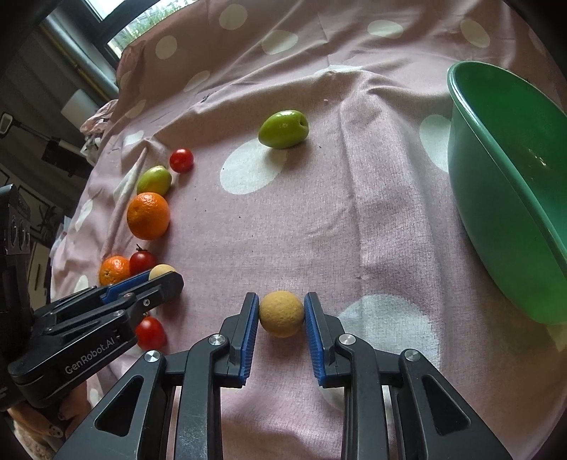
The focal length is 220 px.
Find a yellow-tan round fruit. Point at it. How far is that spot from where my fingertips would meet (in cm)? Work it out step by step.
Where the fingertips would meet: pixel (284, 303), depth: about 12.9 cm
Yellow-tan round fruit: pixel (281, 314), depth: about 10.8 cm
Forward = object depth - fingertip depth = 10.8 - 12.9 = -2.1 cm
Right of the fingertips: about -0.2 cm
Down from the fingertips: about 0.0 cm
Total distance = sqrt(forward^2 + right^2 + down^2) = sqrt((-2.1)^2 + (-0.2)^2 + 0.0^2) = 2.1 cm
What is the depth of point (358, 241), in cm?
12.1
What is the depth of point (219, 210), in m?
0.183
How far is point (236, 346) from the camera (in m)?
0.076
